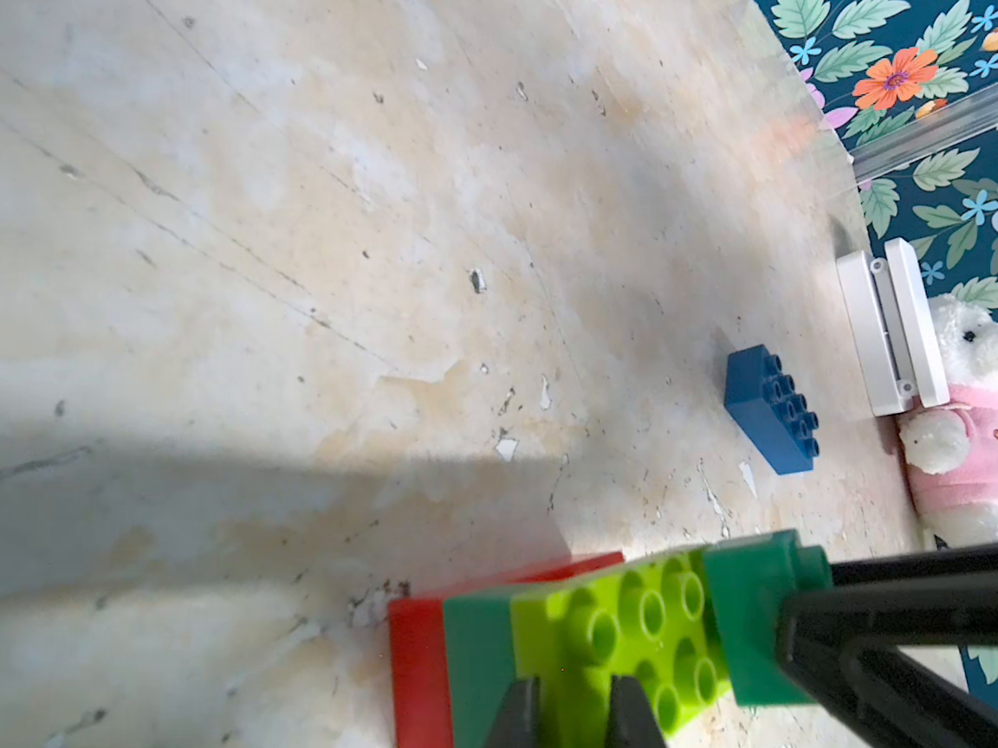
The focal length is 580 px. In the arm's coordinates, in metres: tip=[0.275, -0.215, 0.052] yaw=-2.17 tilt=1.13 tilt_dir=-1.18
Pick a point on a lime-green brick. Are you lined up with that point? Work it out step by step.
Lime-green brick: at (625, 637)
Where the gripper would land, going straight down: (578, 706)
Error right in the image ≈ 0.002 m
Error up in the image ≈ 0.010 m
Image right, in the arm's axes = (cos(yaw), sin(yaw)) = (cos(-2.17), sin(-2.17)) = (-0.564, -0.826)
Image up, in the arm's axes = (-sin(yaw), cos(yaw)) = (0.826, -0.564)
Move = error right · image right + error up · image up = 0.002 · (-0.564, -0.826) + 0.010 · (0.826, -0.564) = (0.007, -0.007) m
Goal = tip + move = (0.275, -0.215) + (0.007, -0.007) = (0.282, -0.222) m
Distance to move = √(0.007² + (-0.007)²) = 0.010 m
Lined up (within 0.02 m)? 0.010 < 0.02, so yes
